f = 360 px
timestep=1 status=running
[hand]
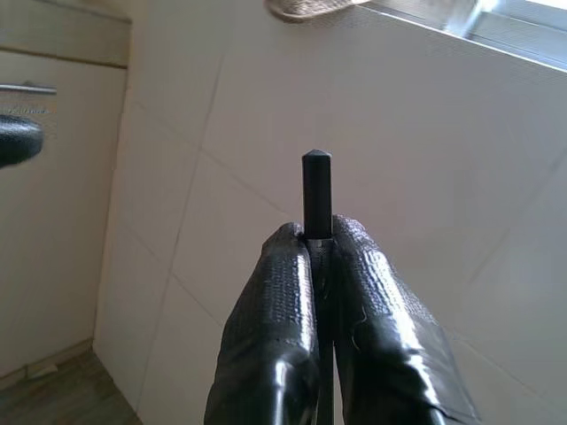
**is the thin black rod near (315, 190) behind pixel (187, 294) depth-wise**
no

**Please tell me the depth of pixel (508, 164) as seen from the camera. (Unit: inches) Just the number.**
11.5

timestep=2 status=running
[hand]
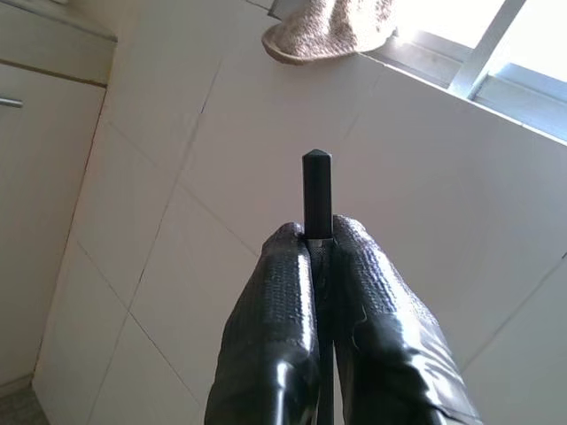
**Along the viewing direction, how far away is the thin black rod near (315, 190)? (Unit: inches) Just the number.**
3.3

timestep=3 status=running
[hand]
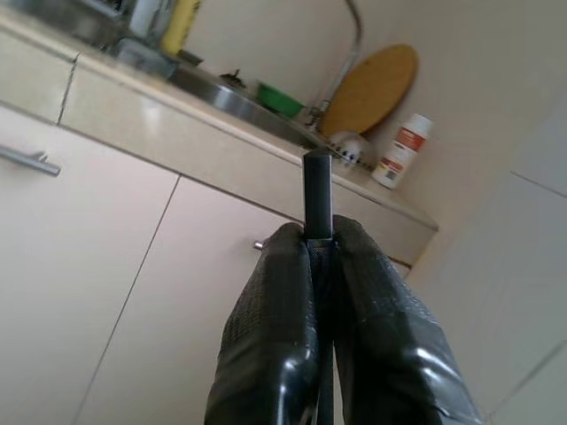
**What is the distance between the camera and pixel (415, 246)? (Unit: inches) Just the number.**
23.5

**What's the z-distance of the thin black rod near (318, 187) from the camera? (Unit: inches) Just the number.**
3.3

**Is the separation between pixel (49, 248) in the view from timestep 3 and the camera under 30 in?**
yes

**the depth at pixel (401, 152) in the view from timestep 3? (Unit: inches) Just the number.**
26.1

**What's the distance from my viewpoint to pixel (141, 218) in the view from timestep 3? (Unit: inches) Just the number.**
19.2

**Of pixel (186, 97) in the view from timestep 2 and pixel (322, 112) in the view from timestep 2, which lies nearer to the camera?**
pixel (322, 112) in the view from timestep 2

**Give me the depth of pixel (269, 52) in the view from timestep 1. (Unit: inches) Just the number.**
16.6

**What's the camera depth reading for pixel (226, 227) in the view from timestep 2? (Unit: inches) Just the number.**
17.6

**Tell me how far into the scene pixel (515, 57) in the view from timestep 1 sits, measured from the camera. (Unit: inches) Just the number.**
11.0

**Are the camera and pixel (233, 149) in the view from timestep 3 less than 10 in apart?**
no

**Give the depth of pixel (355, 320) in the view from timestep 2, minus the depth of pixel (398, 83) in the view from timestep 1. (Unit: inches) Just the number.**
-10.8

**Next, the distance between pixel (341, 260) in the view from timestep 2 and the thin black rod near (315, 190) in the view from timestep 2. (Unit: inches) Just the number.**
0.7

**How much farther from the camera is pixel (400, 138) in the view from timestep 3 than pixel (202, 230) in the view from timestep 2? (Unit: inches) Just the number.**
7.5

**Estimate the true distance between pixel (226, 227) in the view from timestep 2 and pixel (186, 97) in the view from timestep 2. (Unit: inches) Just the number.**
7.2

